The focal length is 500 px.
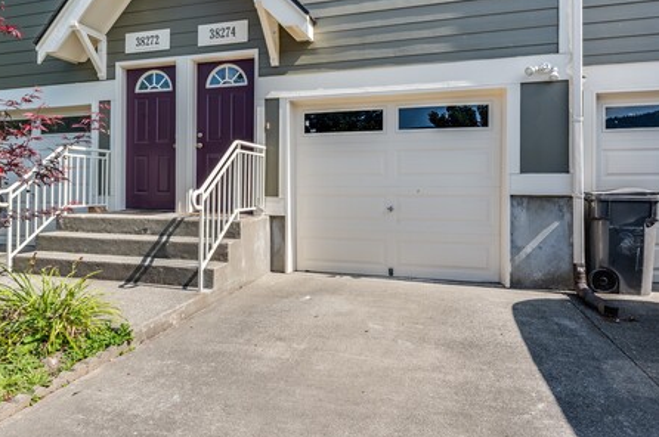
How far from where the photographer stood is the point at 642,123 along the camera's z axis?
562 centimetres

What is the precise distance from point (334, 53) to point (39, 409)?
4.83m

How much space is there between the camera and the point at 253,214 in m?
6.15

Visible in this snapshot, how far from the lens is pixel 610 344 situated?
13.1ft

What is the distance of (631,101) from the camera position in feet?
18.4

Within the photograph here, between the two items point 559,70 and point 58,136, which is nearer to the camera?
point 559,70

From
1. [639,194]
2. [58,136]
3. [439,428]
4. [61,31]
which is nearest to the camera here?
[439,428]

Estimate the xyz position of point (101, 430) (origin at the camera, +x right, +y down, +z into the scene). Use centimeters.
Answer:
(-121, 112, 260)

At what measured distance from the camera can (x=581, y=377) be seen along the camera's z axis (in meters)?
3.43

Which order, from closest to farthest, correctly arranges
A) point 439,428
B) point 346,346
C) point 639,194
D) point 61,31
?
point 439,428 < point 346,346 < point 639,194 < point 61,31

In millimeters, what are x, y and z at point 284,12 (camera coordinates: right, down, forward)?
(-532, -2407, 5620)

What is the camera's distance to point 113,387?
10.1ft

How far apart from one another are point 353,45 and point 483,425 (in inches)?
179

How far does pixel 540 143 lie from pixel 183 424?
15.1 ft

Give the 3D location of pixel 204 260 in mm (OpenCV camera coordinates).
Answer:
(-1245, 412, 4856)

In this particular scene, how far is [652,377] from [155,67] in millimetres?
6329

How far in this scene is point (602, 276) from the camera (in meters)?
5.22

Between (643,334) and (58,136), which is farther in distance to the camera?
(58,136)

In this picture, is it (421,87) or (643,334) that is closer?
(643,334)

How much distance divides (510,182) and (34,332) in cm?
478

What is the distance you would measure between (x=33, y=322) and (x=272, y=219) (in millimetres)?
3181

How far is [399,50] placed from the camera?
230 inches

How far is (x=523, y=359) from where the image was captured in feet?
12.1
